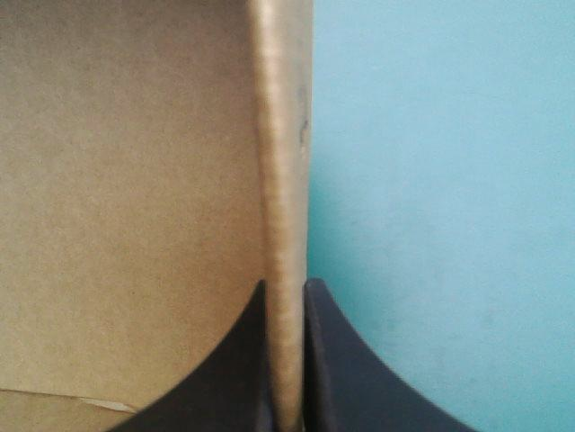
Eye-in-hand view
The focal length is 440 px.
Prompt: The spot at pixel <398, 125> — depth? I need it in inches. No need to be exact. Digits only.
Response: 12

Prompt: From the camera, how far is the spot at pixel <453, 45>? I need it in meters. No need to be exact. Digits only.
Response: 0.31

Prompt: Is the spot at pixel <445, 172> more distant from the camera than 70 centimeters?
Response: No.

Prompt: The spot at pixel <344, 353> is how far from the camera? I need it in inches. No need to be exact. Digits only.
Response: 3

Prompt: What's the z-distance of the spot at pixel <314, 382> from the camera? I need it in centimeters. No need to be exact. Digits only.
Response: 8

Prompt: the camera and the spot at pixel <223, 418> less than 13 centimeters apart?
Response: Yes.

